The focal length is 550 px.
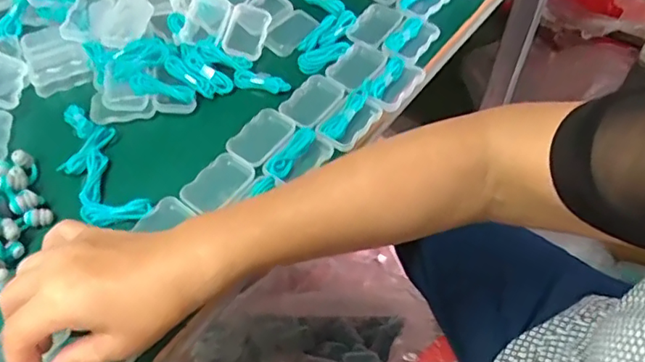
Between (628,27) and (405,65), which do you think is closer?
(405,65)

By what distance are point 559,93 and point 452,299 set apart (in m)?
0.758

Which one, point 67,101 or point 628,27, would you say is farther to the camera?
point 628,27

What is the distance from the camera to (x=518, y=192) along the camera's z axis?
325mm

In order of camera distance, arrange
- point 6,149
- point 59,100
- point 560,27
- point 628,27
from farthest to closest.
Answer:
point 560,27 > point 628,27 > point 59,100 > point 6,149

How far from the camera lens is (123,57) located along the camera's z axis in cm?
49.4

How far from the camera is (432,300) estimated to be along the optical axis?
2.080 ft

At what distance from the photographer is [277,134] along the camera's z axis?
47.2 cm

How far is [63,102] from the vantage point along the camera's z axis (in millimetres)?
528

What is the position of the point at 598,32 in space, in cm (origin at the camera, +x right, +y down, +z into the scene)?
(44.4, -23.9, 88.4)

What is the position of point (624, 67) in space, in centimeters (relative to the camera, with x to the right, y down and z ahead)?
(56.5, -21.3, 103.0)

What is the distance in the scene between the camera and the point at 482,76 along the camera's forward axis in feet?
4.647

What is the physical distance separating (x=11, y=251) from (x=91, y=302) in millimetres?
150

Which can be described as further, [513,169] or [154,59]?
[154,59]

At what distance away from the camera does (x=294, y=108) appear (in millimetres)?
494

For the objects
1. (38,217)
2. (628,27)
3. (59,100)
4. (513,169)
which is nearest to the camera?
(513,169)

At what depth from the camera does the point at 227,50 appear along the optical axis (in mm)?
513

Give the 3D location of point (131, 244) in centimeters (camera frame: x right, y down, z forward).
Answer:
(-11.1, 3.7, 32.0)

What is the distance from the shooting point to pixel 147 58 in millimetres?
498

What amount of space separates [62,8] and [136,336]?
0.387 metres

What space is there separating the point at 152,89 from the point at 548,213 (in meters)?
0.330

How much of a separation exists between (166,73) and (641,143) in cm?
38.2

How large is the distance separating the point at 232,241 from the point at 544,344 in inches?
10.80
